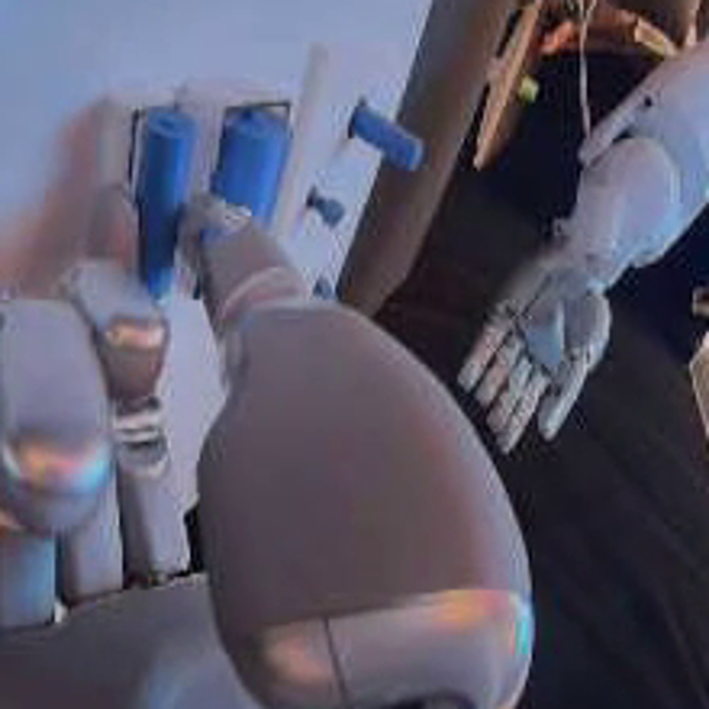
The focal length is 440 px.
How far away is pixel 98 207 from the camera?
120 millimetres

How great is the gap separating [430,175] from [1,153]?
0.57 meters

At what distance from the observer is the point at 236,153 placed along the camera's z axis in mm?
137

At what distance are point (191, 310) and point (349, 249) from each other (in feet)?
0.76

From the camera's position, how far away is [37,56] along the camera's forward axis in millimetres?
77

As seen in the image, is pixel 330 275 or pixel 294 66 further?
pixel 330 275

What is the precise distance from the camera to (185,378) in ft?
0.75

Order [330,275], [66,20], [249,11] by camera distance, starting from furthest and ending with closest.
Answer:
[330,275] > [249,11] > [66,20]

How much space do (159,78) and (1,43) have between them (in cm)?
5.6

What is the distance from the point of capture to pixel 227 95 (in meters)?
0.15

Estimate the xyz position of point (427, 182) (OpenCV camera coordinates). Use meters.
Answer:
(0.106, -0.184, 0.596)

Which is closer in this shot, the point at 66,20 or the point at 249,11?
the point at 66,20

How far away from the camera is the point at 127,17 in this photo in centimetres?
9.7

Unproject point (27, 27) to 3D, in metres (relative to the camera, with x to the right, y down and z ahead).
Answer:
(-0.072, -0.065, 0.071)

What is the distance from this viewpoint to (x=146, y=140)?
0.10m

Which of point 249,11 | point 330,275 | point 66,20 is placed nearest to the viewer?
point 66,20

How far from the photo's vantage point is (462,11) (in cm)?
39.5

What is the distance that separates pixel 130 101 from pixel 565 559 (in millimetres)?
1389

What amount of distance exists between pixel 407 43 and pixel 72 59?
10.47 inches

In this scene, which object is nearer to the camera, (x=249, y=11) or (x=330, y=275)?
(x=249, y=11)

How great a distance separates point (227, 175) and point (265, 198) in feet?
0.06

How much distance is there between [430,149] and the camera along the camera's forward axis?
20.38 inches

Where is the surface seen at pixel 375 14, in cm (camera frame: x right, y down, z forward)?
(2.2, -15.5, 23.0)
